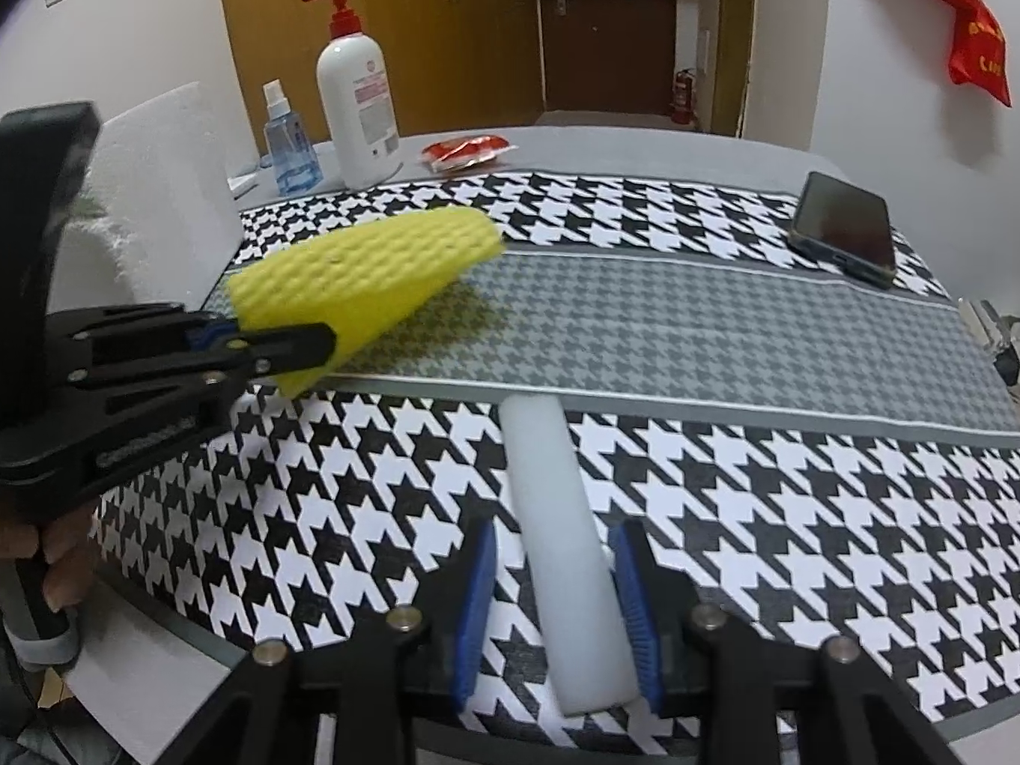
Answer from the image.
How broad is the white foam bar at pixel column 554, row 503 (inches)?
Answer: around 0.8 inches
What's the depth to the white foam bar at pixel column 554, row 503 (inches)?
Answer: around 5.2 inches
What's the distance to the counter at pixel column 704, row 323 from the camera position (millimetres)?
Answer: around 205 millimetres
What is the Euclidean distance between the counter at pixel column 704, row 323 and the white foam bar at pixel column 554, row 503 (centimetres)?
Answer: around 12.2 centimetres
